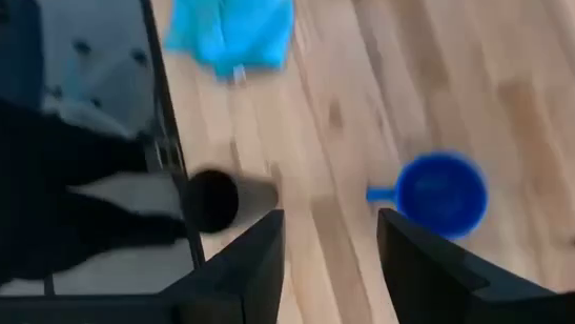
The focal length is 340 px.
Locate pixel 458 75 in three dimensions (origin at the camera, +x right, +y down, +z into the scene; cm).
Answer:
(20.6, -10.4, 40.1)

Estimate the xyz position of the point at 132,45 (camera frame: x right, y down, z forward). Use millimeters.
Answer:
(-796, -600, 1803)

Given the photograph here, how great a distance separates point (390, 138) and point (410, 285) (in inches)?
14.49

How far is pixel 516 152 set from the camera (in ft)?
1.245

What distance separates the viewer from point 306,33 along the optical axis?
1.603 feet

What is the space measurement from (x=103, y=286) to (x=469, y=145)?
1.832 meters

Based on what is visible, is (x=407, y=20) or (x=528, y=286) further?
(x=407, y=20)

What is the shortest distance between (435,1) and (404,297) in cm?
44.7

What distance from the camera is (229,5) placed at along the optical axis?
497 mm

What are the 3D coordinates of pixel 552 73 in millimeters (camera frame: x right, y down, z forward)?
(296, -100, 366)

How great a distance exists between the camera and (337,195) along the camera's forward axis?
0.451 metres

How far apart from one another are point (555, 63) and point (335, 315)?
1.319ft

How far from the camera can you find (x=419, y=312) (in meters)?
0.076

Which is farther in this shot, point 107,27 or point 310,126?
point 107,27

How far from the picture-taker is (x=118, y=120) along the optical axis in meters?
1.822

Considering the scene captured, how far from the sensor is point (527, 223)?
0.377 meters

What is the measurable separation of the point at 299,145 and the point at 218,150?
0.132 metres

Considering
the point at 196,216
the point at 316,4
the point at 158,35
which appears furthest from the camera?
the point at 158,35

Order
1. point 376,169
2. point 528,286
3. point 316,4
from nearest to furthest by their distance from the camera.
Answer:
point 528,286
point 376,169
point 316,4

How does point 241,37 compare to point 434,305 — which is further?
point 241,37

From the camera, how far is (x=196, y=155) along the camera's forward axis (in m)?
0.543

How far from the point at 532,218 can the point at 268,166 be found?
1.086 ft

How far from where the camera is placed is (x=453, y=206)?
39.2 cm
